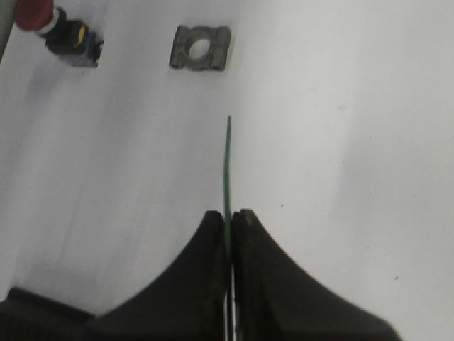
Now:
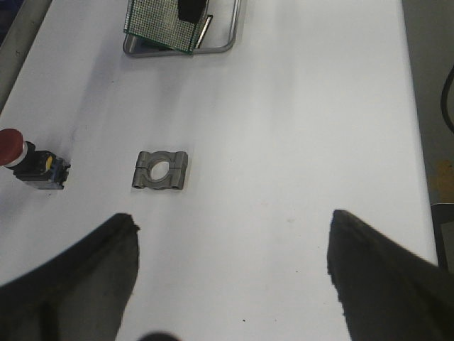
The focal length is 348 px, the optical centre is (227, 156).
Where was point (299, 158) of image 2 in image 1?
[360, 39]
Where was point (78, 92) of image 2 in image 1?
out of view
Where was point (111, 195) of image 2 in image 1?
[148, 74]
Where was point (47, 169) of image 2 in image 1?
[80, 41]
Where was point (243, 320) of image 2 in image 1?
[282, 205]
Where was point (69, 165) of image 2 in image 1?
[102, 42]
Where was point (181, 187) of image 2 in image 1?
[222, 69]
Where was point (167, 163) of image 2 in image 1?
[207, 41]
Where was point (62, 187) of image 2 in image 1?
[96, 65]
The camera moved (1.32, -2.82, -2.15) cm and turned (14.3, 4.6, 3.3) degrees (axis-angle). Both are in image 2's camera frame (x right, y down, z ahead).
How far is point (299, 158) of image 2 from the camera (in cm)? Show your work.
Match in image 1: (360, 39)
Lens distortion: small
Corrected for the turn = (360, 39) rotated by (-14.3, -4.6, -3.3) degrees = (319, 126)
Parallax in y = 126 - 158 = -32 px
Pixels from centre = 126 - 156 = -30 px
Depth = (focal length * move down - pixels from centre * move ahead) / parallax = (348 * (-2.82) - (-30) * (-2.15)) / (-32) = (-981.36 - 64.5) / (-32) = -1045.86 / (-32) = 32.7 cm
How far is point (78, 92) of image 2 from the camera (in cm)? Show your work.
Match in image 1: out of view, so can't triangulate
Depth ~ 43.1 cm
